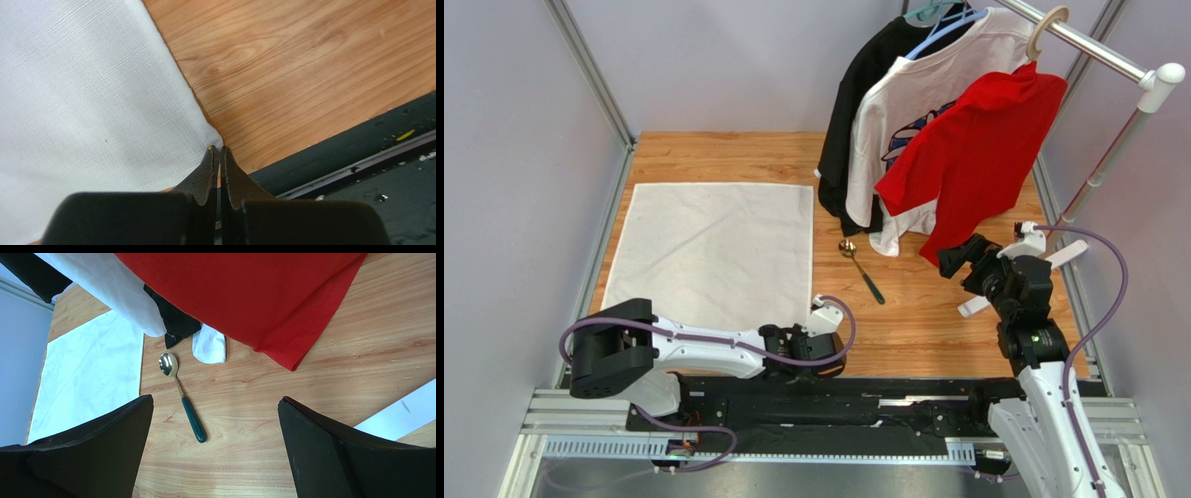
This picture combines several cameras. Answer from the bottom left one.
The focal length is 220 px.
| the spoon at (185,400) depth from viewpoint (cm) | 37.6 |
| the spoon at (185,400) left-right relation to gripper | left |
